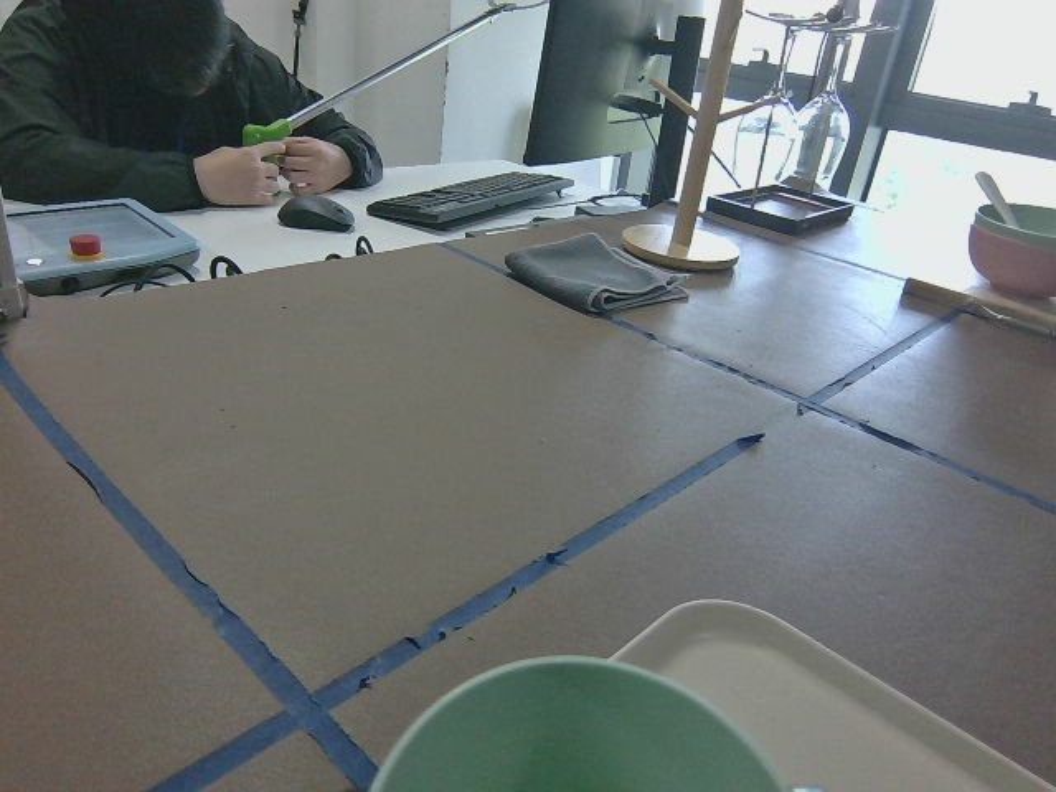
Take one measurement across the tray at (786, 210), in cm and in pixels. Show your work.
True span ≈ 17.3 cm
Edge pixels: (718, 194), (841, 222)
Span in pixels = √((841 - 718)² + (222 - 194)²) = 126 px
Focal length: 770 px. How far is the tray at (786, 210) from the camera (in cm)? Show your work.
Distance from the camera = focal length × true span / span in pixels = 770 × 17.3 / 126 = 105.7 cm
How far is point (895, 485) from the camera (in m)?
0.444
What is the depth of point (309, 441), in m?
0.414
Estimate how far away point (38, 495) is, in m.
0.347
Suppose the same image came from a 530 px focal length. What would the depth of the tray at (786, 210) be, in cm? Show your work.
Distance from the camera = focal length × true span / span in pixels = 530 × 17.3 / 126 = 72.8 cm
